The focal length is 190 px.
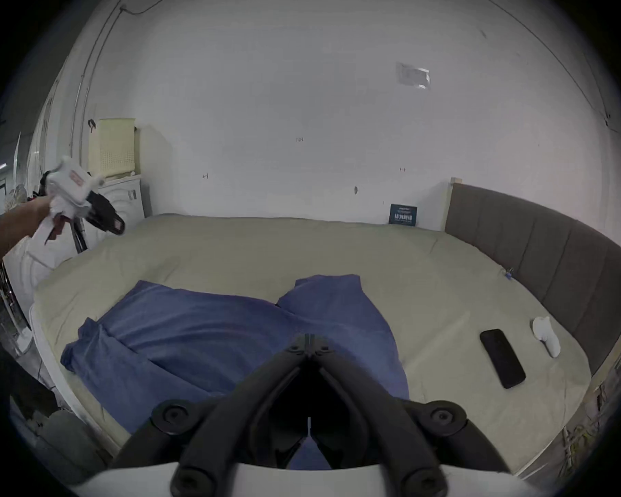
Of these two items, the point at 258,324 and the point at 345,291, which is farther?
the point at 345,291

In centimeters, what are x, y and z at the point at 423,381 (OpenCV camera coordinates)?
(17.9, 21.2, 22.8)

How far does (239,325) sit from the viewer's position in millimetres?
339

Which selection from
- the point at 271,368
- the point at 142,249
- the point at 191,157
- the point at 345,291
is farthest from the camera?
the point at 191,157

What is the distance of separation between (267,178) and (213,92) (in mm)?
742

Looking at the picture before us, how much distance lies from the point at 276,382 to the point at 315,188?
43.98 inches

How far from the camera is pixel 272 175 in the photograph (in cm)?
110.1

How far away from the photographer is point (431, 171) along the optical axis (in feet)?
3.209

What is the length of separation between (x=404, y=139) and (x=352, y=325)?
108.4 centimetres

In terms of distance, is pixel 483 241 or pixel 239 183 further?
pixel 239 183

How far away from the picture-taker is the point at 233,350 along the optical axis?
0.283m

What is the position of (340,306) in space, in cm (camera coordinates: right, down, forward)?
(6.1, 12.1, 38.8)

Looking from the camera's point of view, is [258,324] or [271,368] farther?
[258,324]

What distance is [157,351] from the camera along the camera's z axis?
0.796 feet

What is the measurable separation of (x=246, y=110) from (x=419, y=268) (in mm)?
1231

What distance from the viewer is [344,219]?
1.156 meters

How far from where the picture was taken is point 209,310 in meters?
0.366

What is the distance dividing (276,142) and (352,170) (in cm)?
47.2

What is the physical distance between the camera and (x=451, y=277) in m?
0.492

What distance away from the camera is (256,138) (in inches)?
40.23

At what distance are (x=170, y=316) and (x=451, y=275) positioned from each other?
765 millimetres

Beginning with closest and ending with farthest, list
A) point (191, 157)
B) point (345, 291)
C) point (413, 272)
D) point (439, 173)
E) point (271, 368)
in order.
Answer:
1. point (271, 368)
2. point (345, 291)
3. point (413, 272)
4. point (439, 173)
5. point (191, 157)

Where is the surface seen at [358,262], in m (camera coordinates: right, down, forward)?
(0.153, 0.043, 0.603)
